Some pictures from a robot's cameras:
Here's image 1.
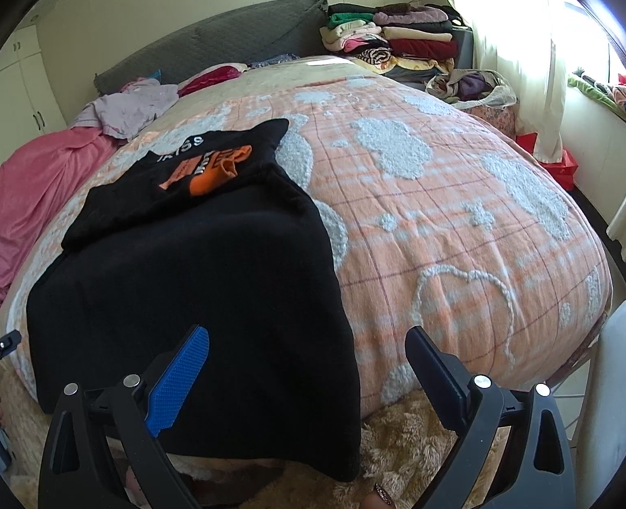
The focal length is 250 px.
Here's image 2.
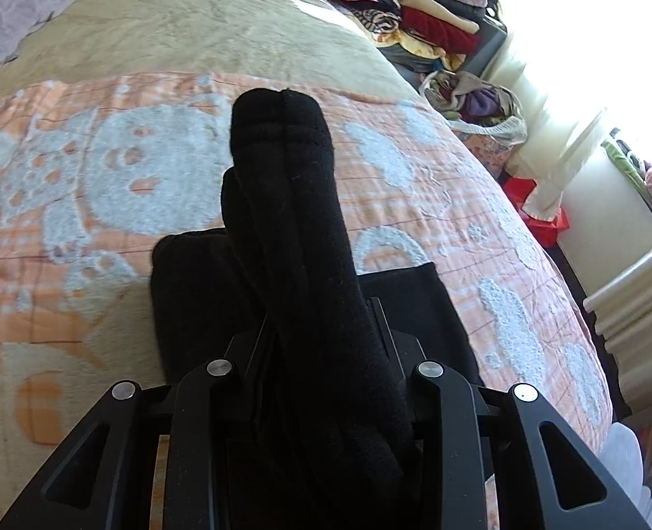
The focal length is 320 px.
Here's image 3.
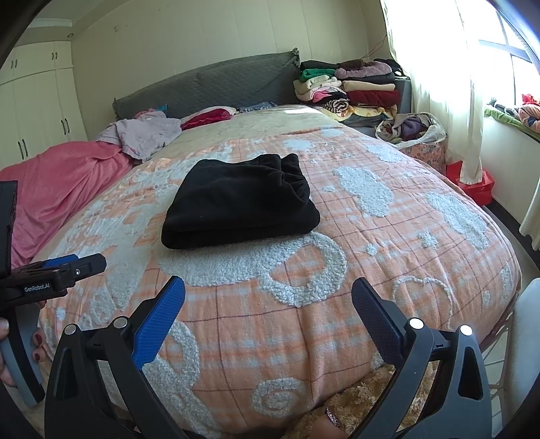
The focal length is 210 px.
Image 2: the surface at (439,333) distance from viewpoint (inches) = 10.7
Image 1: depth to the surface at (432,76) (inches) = 46.9
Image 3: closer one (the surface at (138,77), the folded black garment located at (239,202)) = folded black garment located at (239,202)
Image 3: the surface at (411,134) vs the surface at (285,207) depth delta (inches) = 33.7
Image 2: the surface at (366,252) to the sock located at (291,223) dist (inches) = 9.6
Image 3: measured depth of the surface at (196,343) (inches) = 6.6
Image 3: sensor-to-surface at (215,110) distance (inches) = 58.8
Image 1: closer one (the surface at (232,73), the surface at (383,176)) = surface at (383,176)
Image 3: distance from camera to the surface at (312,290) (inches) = 7.7
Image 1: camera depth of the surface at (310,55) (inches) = 59.2
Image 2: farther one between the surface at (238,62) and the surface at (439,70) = surface at (439,70)
